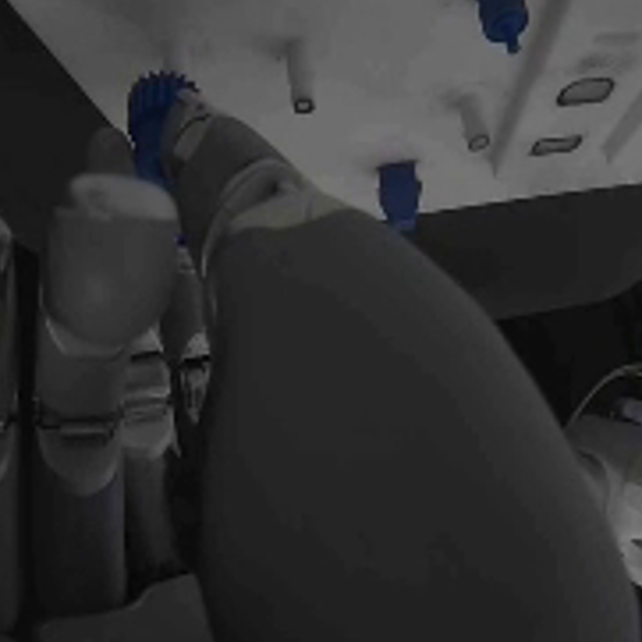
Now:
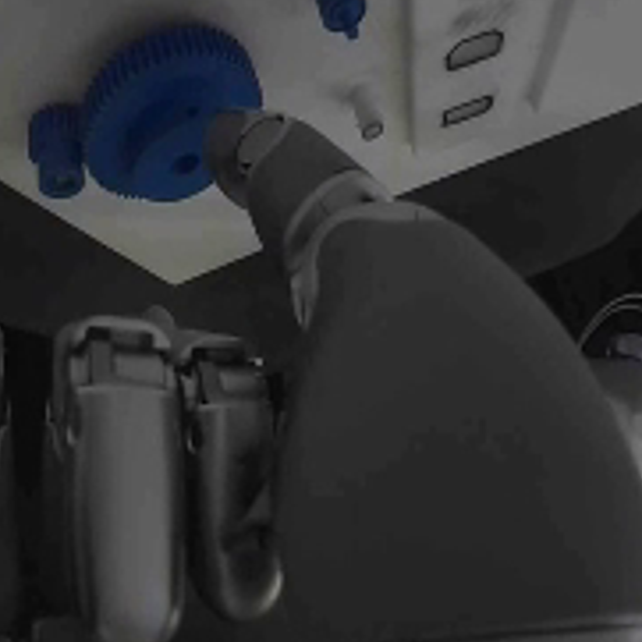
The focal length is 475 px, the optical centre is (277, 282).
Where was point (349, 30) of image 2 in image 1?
[510, 43]
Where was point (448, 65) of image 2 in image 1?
[559, 99]
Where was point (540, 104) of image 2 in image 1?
[615, 156]
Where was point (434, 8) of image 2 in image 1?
[571, 44]
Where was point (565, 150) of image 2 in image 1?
[613, 203]
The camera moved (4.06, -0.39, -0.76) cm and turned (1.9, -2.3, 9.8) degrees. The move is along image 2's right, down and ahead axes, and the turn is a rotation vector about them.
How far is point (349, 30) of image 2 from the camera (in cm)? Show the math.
Match in image 1: (510, 43)
Lens distortion: too large to triangulate
Depth ≈ 12.6 cm
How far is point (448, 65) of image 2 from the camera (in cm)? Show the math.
Match in image 1: (559, 99)
Lens distortion: too large to triangulate
Depth ≈ 16.8 cm
